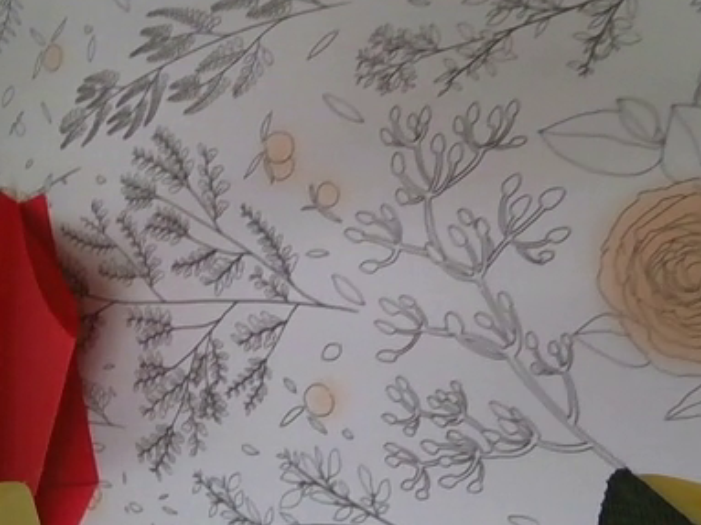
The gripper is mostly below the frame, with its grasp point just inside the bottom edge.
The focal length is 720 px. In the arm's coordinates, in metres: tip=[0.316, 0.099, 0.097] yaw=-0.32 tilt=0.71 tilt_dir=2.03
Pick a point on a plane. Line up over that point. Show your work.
Plane: pixel (2, 332)
Where the gripper would land: (509, 403)
Offset right in the picture: about -0.171 m
Offset up in the picture: about 0.013 m
Picture right, in the arm's axes = (cos(yaw), sin(yaw)) = (cos(-0.32), sin(-0.32)) = (0.949, -0.315)
Picture up, in the arm's axes = (-sin(yaw), cos(yaw)) = (0.315, 0.949)
Move = offset right * picture right + offset up * picture up = -0.171 * (0.949, -0.315) + 0.013 * (0.315, 0.949) = (-0.158, 0.066) m
New position = tip + move = (0.316, 0.099) + (-0.158, 0.066) = (0.158, 0.165) m
Distance to move = sqrt((-0.158)^2 + 0.066^2) = 0.171 m
Already lined up (within 0.02 m)? 0.171 >= 0.02, so no
